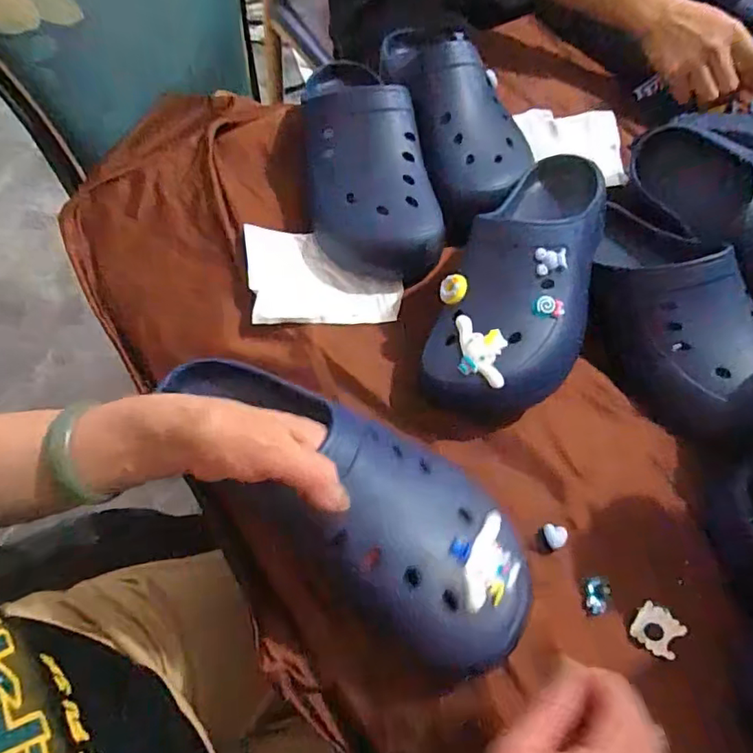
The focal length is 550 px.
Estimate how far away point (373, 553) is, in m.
0.31
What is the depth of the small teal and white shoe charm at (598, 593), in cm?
39.1
